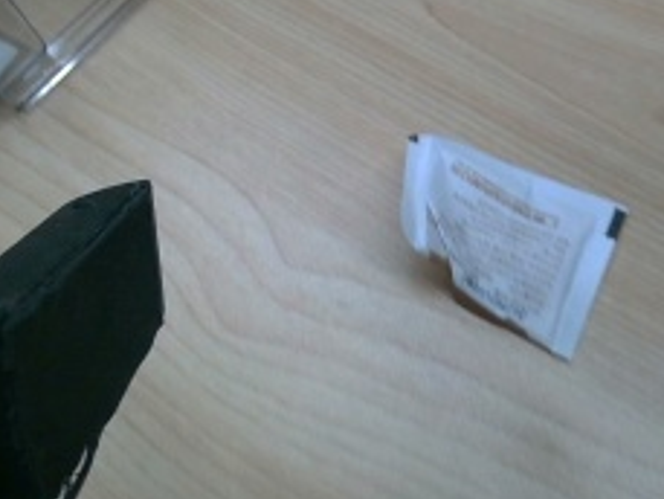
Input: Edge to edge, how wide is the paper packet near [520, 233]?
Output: about 5.8cm
